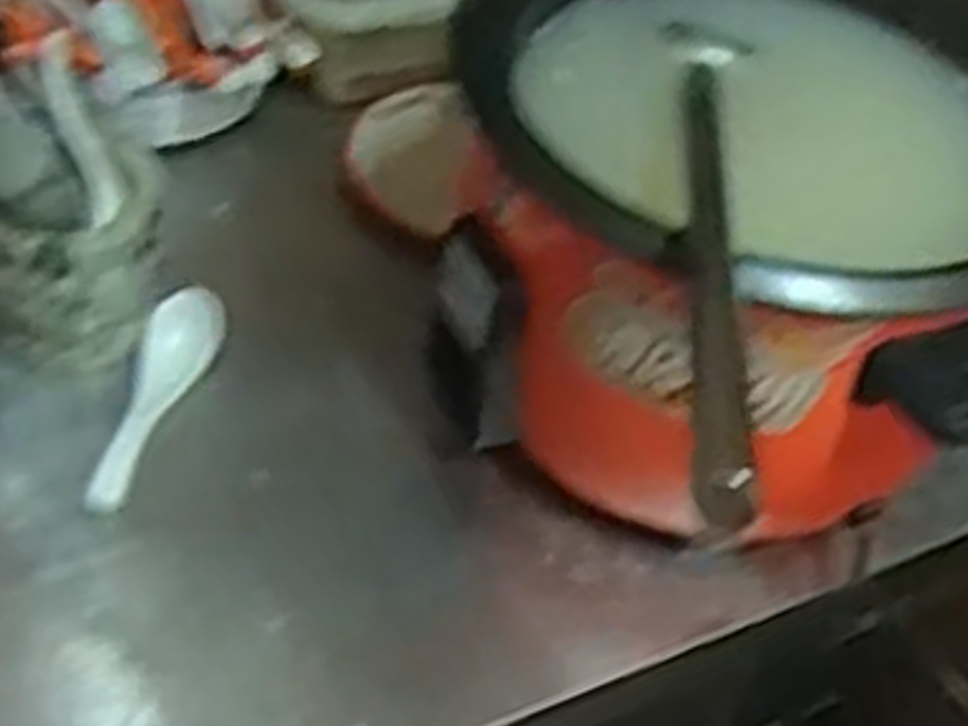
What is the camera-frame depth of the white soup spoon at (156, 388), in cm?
90.9
